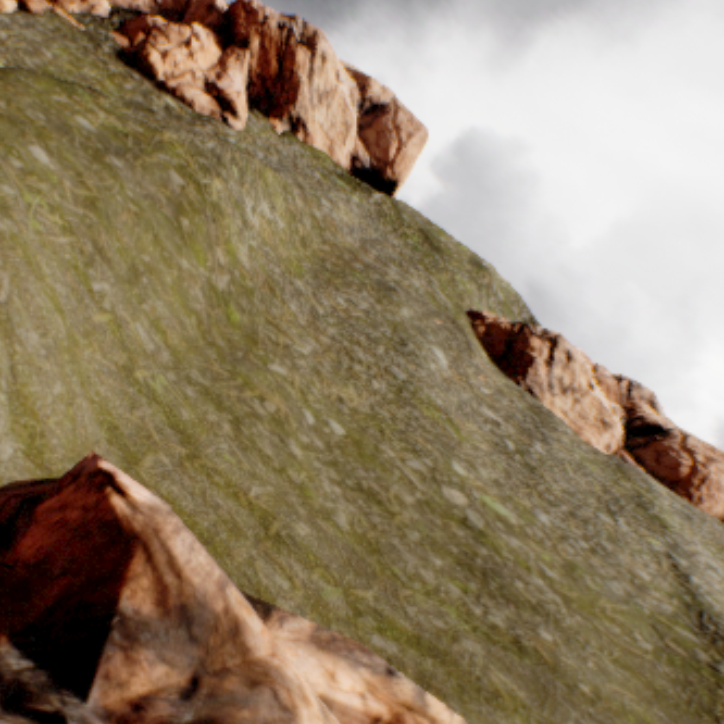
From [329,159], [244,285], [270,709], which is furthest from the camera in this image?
[329,159]

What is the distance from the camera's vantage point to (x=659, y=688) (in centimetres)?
2273

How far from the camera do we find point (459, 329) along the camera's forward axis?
5633 cm

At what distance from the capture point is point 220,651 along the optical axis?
862 centimetres

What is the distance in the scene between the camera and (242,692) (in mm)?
7888

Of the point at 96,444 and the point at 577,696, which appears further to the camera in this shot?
the point at 577,696

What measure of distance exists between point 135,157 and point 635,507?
33.7 meters

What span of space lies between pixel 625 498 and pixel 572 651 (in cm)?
2340

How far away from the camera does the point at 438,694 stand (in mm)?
15846

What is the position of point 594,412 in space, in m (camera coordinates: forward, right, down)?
(58.25, 18.16, 4.32)

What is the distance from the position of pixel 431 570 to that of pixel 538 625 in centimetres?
381

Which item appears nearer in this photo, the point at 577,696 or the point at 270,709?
the point at 270,709

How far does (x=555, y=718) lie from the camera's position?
17.6 m

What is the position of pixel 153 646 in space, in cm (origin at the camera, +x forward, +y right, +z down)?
(795, -256, 350)

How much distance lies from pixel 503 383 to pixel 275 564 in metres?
38.8

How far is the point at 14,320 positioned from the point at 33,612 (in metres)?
8.33

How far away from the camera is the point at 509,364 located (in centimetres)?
5865

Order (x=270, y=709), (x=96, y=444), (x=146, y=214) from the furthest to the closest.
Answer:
(x=146, y=214) > (x=96, y=444) > (x=270, y=709)

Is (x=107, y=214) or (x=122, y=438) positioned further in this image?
(x=107, y=214)

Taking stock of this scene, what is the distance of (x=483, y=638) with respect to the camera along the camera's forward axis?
64.8ft

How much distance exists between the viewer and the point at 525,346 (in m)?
60.1

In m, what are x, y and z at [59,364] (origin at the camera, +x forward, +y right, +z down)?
(15.28, -6.94, 0.06)

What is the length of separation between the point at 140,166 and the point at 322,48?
50639 mm
